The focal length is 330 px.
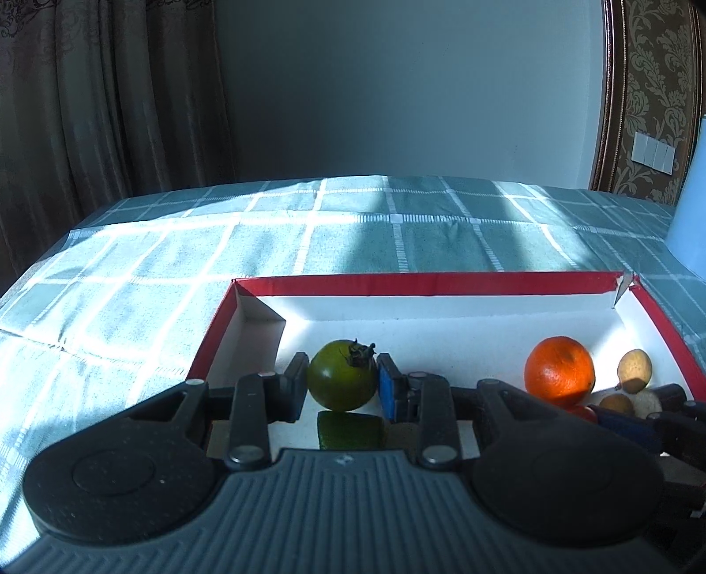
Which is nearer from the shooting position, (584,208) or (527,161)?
(584,208)

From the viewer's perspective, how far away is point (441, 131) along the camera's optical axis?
0.90 metres

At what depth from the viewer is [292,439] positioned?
0.15 m

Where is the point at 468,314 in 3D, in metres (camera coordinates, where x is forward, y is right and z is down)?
(0.219, 0.087, 0.024)

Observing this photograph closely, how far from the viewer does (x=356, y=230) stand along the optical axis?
0.34 m

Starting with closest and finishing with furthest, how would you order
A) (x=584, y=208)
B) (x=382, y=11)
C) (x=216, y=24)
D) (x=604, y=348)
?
(x=604, y=348) → (x=584, y=208) → (x=382, y=11) → (x=216, y=24)

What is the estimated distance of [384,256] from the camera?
297 mm

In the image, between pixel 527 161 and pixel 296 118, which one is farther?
pixel 296 118

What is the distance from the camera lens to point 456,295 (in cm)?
21.5

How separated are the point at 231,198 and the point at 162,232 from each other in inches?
4.64

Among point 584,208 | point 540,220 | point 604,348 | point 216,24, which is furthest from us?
point 216,24

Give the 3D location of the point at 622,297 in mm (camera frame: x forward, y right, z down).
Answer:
(207, 239, 15)

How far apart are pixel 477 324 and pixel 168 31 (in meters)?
1.13

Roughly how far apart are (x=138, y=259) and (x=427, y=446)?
348mm

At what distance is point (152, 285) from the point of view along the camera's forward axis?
26.9cm

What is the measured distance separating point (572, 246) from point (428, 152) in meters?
0.73

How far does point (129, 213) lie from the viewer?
17.09 inches

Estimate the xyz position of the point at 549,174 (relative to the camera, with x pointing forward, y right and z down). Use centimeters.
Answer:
(84.4, 63.6, -32.7)

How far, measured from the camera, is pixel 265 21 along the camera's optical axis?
81.1 cm

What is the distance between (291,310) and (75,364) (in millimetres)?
182

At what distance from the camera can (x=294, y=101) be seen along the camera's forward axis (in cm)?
95.8

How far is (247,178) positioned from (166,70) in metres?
0.52
